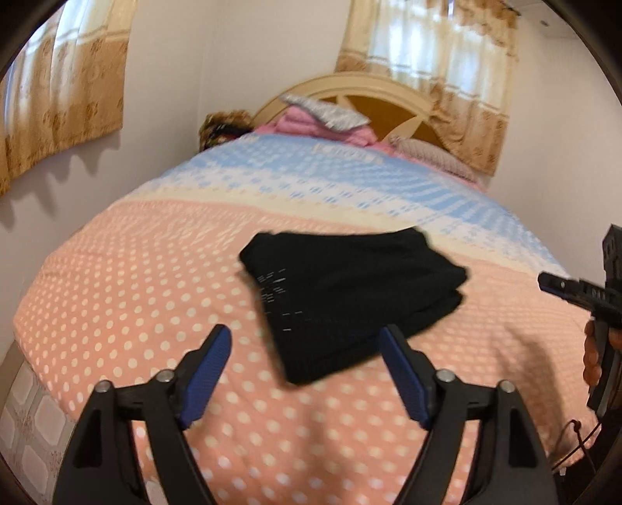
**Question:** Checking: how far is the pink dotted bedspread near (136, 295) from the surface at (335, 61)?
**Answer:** About 187.5 cm.

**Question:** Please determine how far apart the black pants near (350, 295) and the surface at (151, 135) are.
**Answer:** About 156.4 cm.

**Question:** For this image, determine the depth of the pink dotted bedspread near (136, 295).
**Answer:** About 22.4 cm.

